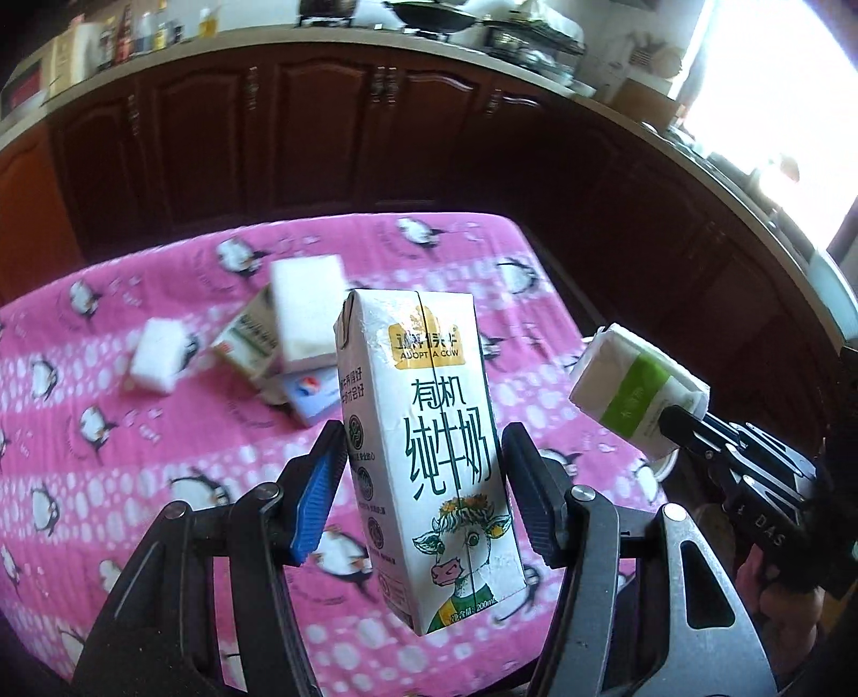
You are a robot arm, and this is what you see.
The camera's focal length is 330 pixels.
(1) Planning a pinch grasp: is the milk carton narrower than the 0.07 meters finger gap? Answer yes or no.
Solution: yes
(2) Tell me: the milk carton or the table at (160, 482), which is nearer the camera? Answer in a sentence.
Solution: Weighing the milk carton against the table for camera distance, the nearer is the milk carton.
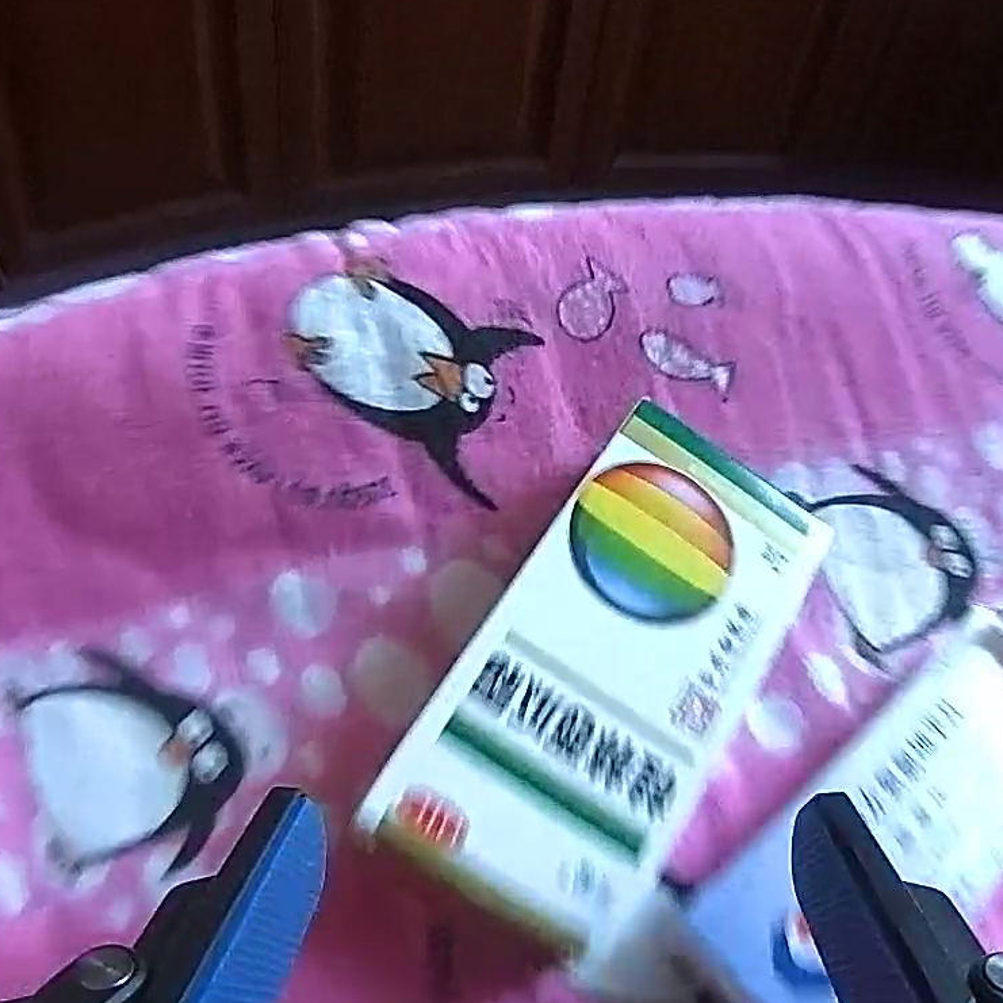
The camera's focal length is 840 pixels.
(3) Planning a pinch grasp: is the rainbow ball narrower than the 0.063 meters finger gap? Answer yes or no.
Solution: yes
